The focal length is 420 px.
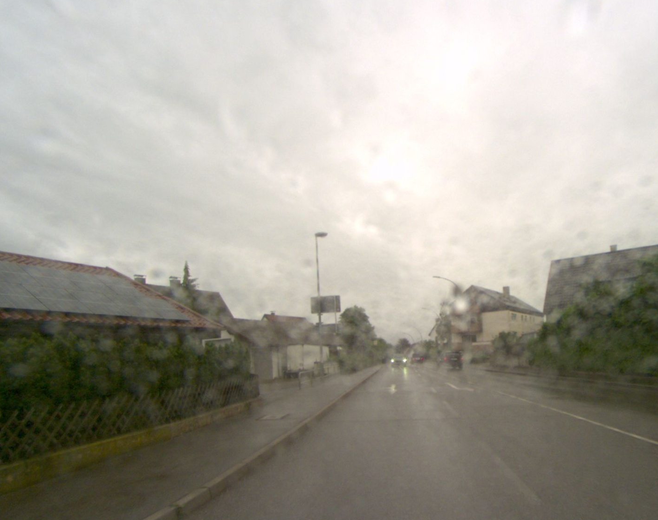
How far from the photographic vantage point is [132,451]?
655cm

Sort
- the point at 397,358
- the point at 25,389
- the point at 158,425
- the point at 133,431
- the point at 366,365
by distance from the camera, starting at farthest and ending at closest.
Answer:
the point at 397,358 → the point at 366,365 → the point at 158,425 → the point at 133,431 → the point at 25,389

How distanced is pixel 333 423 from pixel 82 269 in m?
12.2

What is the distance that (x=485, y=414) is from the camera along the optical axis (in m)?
9.78

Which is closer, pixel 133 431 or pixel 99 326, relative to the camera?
pixel 133 431

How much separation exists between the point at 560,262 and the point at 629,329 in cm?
1946

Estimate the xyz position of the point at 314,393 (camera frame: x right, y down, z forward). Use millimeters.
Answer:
(-503, 5146, 16042)

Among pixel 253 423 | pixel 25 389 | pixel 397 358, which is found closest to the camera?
pixel 25 389

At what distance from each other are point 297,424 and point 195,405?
2.08 meters

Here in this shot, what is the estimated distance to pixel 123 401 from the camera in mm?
7281

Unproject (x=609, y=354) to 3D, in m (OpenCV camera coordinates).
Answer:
(12.57, 4.03, 16.83)

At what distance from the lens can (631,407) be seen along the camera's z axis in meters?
15.2

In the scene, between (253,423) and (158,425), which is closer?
(158,425)

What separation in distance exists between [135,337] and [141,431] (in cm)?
733

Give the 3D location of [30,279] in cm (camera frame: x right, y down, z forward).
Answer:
(-857, 78, 1422)

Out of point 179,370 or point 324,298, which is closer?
point 179,370

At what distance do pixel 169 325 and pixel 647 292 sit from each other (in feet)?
57.0

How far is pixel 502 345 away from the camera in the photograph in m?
32.3

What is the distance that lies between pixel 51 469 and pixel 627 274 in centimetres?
3337

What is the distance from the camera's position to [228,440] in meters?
7.69

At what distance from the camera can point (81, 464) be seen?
5.72 metres

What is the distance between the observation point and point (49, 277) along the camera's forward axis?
49.2 ft

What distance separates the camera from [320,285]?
2302 cm
